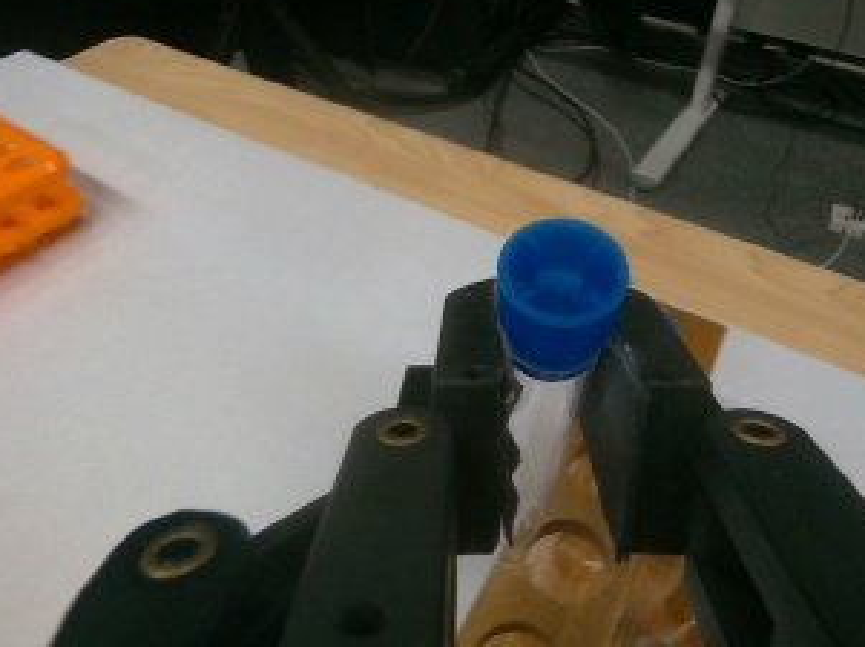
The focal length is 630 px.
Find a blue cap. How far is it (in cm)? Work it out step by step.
Location: (564, 274)
Opposite edges: (563, 219), (563, 378)
Size in pixels = 378 - 219 = 159 px
True size ~ 2.2 cm
Depth = focal length * true size / size in pixels = 630 * 2.2 / 159 = 8.7 cm
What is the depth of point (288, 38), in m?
1.517
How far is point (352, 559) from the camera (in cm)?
5.3
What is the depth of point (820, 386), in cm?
31.0
